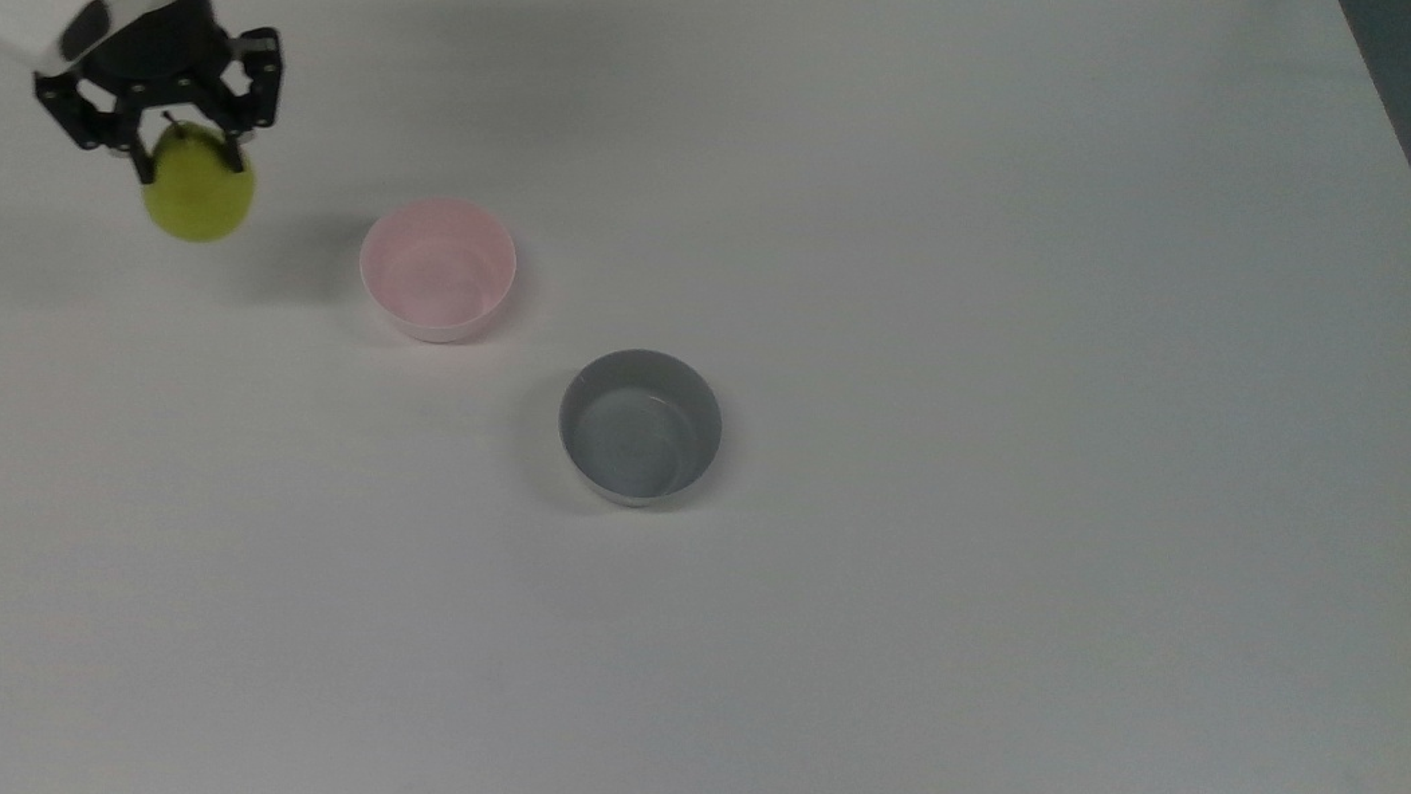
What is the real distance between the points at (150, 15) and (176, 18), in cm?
1.3
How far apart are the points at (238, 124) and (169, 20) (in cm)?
11.8
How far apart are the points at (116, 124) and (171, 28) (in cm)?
11.1
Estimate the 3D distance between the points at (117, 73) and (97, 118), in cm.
8.8
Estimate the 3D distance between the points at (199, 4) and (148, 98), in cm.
8.9
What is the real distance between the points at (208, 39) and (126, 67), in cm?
4.7
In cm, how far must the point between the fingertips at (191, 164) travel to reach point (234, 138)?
4.8
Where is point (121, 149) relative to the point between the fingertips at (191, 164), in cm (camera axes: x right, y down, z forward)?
-2.9, 0.0, -4.5
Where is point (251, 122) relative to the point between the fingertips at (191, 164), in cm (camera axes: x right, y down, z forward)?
4.8, -1.9, -3.4
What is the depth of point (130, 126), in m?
0.71
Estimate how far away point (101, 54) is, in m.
0.63
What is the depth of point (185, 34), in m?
0.63
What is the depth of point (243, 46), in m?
0.69
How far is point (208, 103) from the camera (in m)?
0.70
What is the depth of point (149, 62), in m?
0.64
